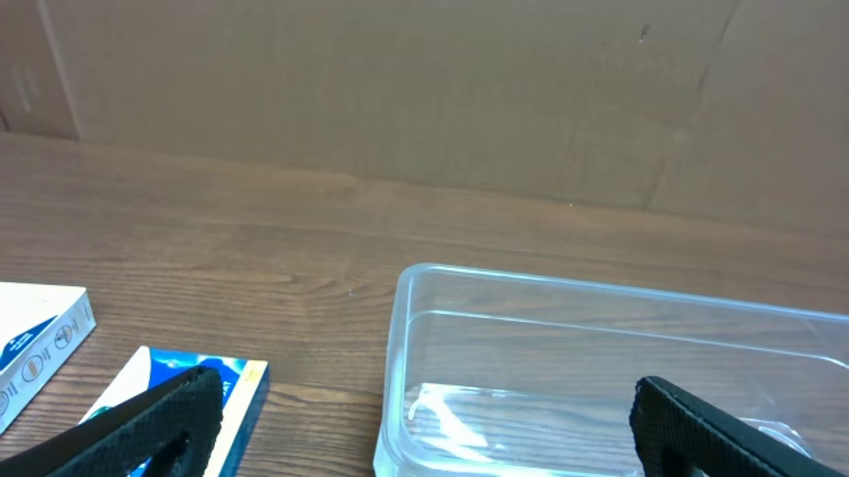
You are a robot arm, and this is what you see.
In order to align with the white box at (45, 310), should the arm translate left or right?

Left

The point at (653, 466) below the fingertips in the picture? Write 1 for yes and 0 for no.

1

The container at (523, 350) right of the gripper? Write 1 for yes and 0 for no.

1

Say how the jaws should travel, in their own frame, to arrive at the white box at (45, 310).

9.5 inches left, then 3.5 inches down, then 6.0 inches forward

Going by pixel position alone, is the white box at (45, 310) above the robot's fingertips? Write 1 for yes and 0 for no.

1

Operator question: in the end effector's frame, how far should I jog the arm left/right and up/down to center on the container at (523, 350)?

2.7 inches right, then 5.0 inches down

